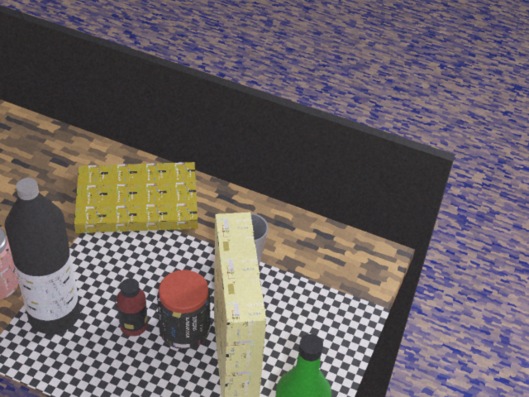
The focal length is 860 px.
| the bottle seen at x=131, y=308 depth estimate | 1.38m |
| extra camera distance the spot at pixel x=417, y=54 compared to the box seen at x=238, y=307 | 2.46m |
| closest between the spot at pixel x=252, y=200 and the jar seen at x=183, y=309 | the jar seen at x=183, y=309 |
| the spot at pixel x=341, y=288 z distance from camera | 1.53m |
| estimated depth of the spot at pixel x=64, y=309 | 1.40m |
